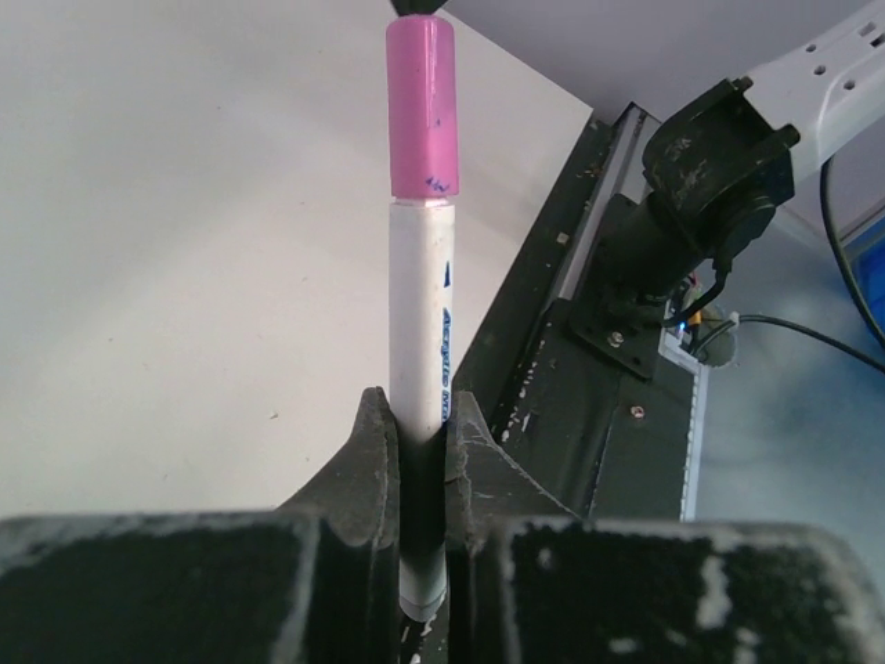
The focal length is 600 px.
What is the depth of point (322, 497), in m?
0.082
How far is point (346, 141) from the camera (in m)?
0.439
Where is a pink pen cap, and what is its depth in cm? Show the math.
Position in the image: (421, 35)
Endpoints: (389, 108), (456, 105)
Apparent size = sqrt((456 - 389)^2 + (108 - 105)^2) = 67 px
Real size: about 1.2 cm
Distance from the camera = focal length * real size / apparent size = 600 * 1.2 / 67 = 10.7 cm
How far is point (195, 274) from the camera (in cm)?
31.9
